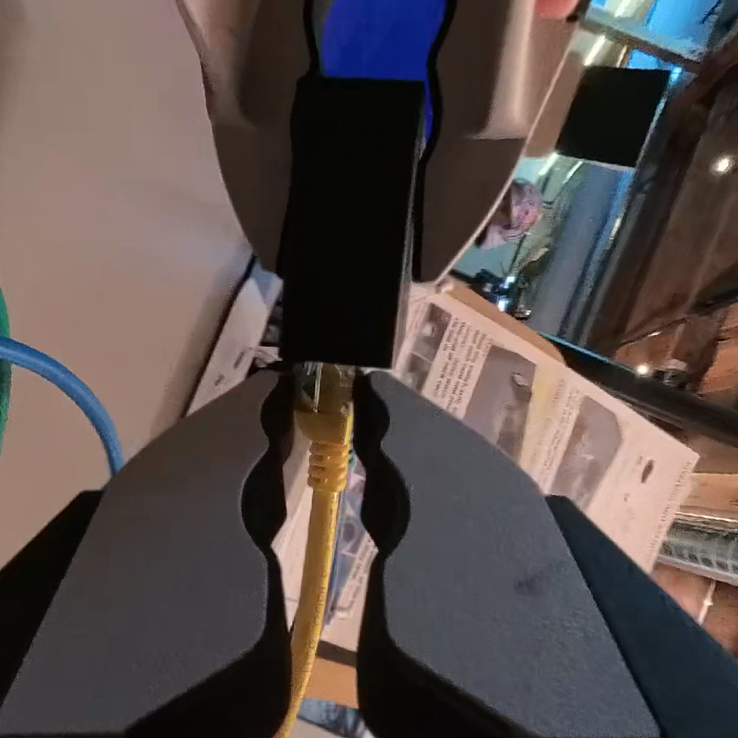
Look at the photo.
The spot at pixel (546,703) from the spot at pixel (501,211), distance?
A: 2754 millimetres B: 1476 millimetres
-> A: 2754 millimetres
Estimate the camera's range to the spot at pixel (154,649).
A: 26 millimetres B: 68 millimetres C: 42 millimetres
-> B: 68 millimetres
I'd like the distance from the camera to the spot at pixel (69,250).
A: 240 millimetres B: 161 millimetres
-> A: 240 millimetres
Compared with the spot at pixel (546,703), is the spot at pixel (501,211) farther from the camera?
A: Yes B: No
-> A: Yes
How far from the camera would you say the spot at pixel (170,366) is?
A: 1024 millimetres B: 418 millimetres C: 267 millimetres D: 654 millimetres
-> B: 418 millimetres
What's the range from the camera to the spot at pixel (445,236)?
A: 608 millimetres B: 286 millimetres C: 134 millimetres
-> C: 134 millimetres
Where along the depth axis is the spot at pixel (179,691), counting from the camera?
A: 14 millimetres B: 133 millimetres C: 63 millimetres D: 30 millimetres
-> C: 63 millimetres
